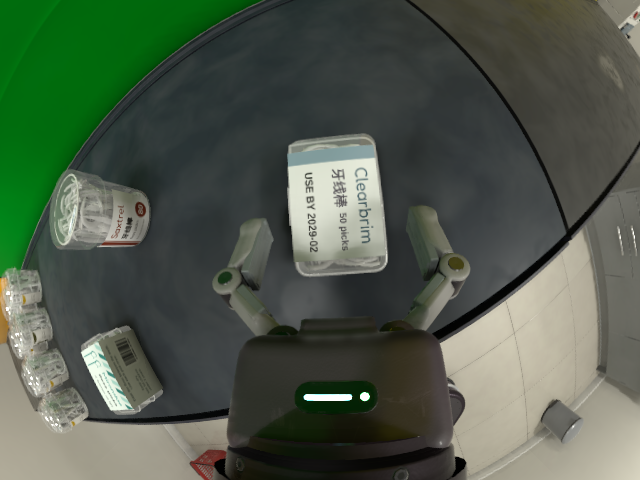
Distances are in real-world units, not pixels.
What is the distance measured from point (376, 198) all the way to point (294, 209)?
4.6cm

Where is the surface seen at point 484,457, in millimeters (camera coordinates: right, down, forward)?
(1355, 1791, 1059)

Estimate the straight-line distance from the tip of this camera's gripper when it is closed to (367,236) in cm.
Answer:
2.1

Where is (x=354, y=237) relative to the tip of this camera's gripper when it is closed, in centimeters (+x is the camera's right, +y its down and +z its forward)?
(1.0, 0.8, 1.1)

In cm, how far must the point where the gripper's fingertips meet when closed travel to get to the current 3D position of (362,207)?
2.0

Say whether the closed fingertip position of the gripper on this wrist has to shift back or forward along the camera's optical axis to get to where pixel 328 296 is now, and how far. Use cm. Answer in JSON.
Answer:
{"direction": "forward", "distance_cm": 3.5}

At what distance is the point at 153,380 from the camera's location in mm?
166

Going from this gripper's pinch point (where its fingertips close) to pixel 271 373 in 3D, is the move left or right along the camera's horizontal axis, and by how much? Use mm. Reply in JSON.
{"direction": "left", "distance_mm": 21}

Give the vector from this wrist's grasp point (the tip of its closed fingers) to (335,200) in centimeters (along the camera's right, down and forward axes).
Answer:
(0.0, -1.3, 1.3)

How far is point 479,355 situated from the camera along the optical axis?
1129mm

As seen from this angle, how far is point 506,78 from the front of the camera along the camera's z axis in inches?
5.41

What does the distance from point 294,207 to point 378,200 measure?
0.047 meters

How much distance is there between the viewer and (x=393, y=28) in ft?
0.496

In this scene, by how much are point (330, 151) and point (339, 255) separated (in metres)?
0.060

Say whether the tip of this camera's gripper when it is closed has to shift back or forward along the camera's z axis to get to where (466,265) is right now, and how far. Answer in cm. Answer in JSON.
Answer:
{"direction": "back", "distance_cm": 3.9}

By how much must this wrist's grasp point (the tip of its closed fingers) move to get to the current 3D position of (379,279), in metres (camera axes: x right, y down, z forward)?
(0.029, 0.034, 0.031)

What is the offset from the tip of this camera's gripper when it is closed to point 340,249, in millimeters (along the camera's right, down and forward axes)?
(2, 14, 12)

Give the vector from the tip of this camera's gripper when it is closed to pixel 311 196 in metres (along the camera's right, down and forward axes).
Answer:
(-0.014, -0.016, 0.015)

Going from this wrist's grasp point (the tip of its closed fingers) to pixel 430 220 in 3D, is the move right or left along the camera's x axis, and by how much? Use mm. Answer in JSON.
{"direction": "right", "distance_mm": 41}

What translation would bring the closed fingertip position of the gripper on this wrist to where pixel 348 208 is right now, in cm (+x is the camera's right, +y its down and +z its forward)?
(0.7, -0.8, 1.2)
